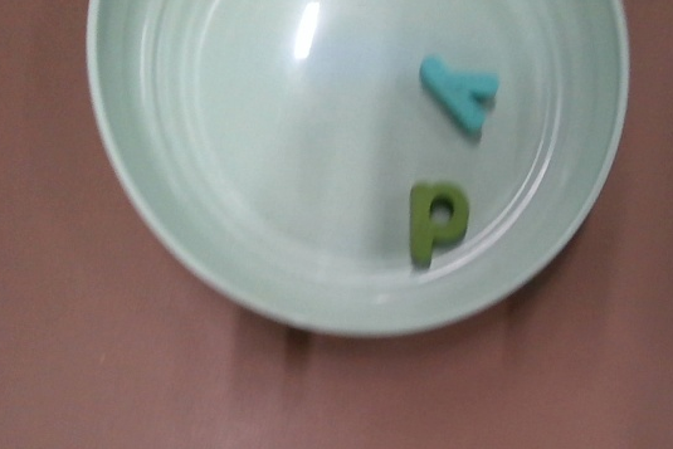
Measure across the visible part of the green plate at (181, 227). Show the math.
Real span ≈ 18.5 cm
Opposite edges: (111, 162), (611, 162)
Apparent span = 611 − 111 = 500 px
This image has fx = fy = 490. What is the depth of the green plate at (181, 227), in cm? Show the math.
Depth = focal length × real span ÷ apparent span = 490 × 18.5 ÷ 500 = 18.1 cm
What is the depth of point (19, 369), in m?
0.199
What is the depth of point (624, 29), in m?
0.184
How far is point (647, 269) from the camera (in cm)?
22.0
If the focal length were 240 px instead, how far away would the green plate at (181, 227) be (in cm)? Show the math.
Depth = focal length × real span ÷ apparent span = 240 × 18.5 ÷ 500 = 8.9 cm
